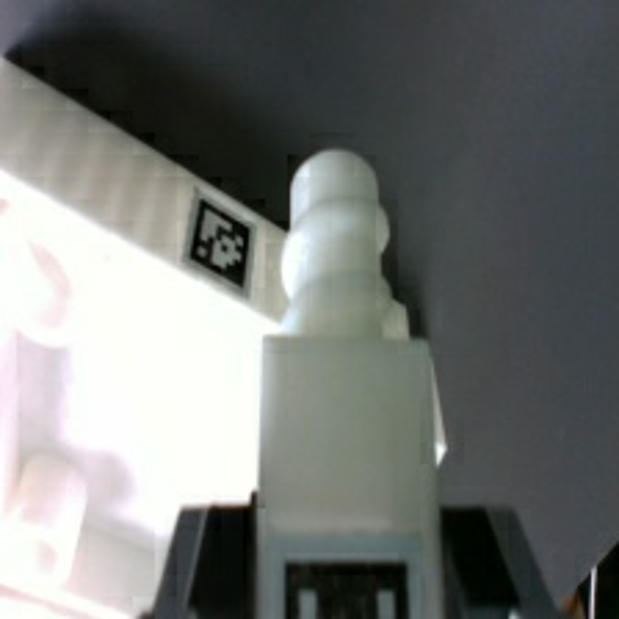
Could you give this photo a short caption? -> White knobbly part above a dark surface
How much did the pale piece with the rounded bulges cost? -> I can't tell from the photo what that piece cost.
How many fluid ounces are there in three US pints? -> Three US pints make 48 US fluid ounces.
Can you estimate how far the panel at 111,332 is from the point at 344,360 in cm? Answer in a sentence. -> They're about 16.1 centimeters apart.
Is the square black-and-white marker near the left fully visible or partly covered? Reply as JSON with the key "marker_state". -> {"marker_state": "fully visible"}
